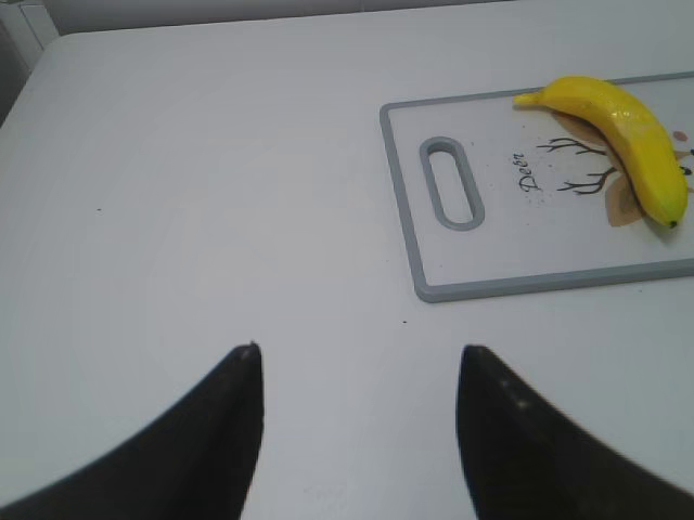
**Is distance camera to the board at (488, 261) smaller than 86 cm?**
yes

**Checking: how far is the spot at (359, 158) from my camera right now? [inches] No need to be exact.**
20 in

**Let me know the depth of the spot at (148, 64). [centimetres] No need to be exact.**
62 cm

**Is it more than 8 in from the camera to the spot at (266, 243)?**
yes

